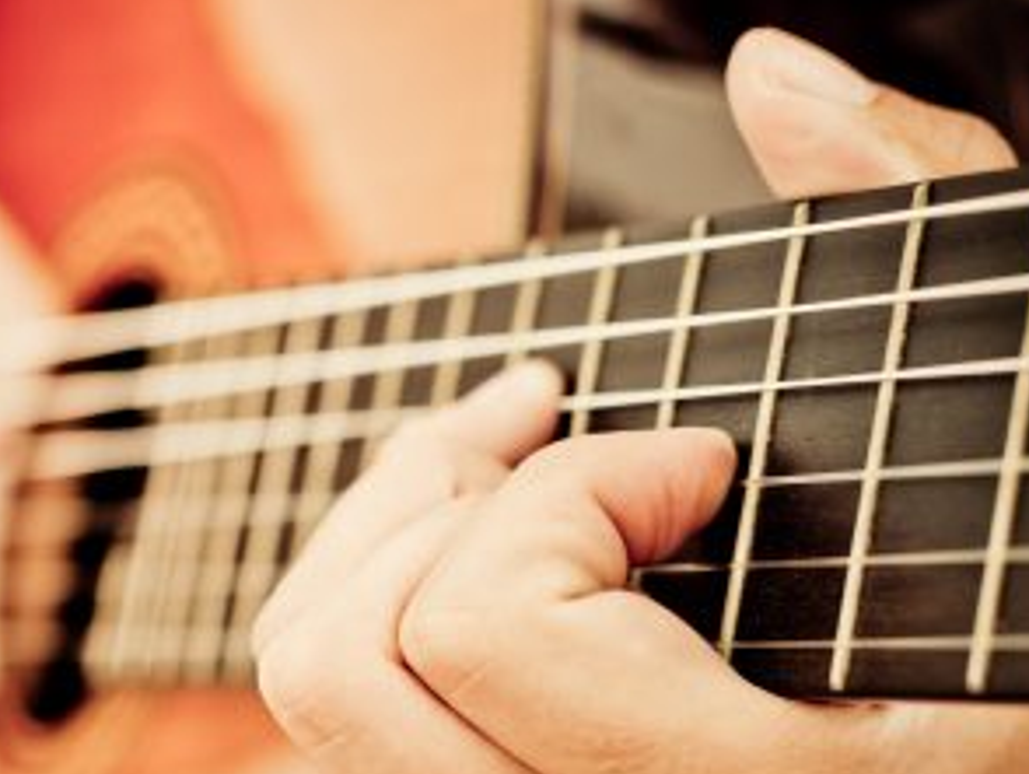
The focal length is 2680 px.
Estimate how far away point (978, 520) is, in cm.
32.9
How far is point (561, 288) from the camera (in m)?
0.376
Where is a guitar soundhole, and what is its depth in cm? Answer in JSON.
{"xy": [96, 527], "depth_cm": 49.8}
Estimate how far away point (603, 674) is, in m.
0.339
